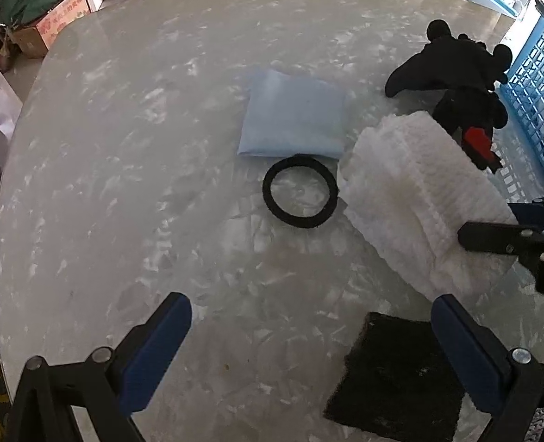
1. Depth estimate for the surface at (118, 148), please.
19.7 centimeters.
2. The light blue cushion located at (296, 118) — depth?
19.5 centimeters.
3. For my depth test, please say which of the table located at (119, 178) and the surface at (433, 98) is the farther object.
The surface at (433, 98).
